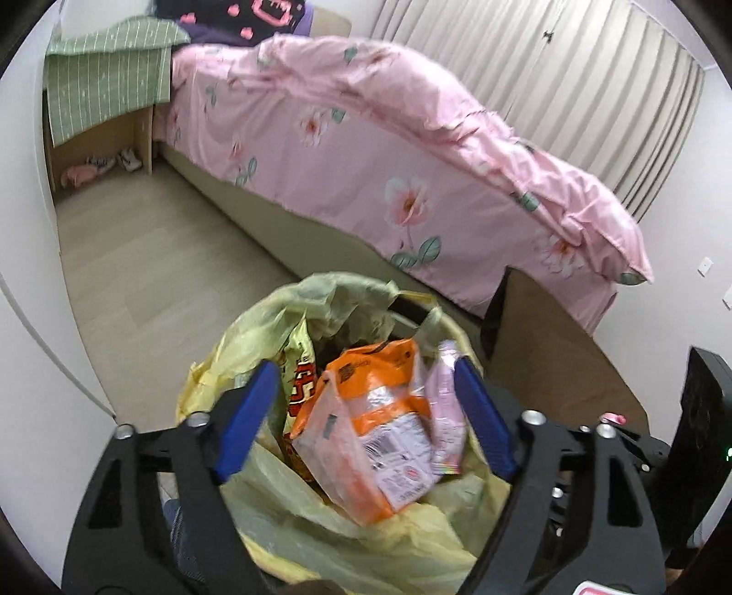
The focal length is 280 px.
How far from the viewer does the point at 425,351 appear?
10.73 inches

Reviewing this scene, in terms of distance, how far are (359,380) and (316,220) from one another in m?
0.561

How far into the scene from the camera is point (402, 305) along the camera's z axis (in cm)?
27.8

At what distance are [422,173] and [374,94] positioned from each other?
0.187 metres

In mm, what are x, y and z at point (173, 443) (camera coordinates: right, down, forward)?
(-55, 43, 59)

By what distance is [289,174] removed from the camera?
0.681 metres

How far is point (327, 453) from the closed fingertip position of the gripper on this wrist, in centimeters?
6.0

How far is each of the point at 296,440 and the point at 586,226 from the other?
1.779ft

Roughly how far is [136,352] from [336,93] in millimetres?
816

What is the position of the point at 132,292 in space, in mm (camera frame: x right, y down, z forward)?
(-715, 0, 656)

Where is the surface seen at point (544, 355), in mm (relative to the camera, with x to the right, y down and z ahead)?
(201, 70, 260)

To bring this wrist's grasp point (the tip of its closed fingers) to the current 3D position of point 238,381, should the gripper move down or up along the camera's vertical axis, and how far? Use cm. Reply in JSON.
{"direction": "down", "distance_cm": 2.1}

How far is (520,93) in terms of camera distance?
1.462 meters

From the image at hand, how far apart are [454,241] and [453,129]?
0.218 meters

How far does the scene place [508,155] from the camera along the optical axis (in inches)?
17.29

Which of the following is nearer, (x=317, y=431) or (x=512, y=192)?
(x=317, y=431)

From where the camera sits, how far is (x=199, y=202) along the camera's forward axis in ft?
3.264

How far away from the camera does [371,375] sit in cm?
22.9

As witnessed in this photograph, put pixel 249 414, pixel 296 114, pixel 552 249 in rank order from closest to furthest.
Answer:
pixel 249 414, pixel 552 249, pixel 296 114

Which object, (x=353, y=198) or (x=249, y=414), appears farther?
(x=353, y=198)

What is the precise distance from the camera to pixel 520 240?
0.456 metres

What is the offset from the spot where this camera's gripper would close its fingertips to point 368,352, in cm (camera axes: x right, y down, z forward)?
(0.5, 1.9, 11.7)

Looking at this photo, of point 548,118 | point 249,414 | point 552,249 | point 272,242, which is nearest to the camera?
point 249,414

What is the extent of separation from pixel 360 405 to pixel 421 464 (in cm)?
6.7

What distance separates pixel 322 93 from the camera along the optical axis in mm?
527

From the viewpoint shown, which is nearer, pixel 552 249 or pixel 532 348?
pixel 532 348

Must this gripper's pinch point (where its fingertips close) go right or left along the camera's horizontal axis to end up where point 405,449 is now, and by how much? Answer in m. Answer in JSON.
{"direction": "right", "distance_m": 0.032}
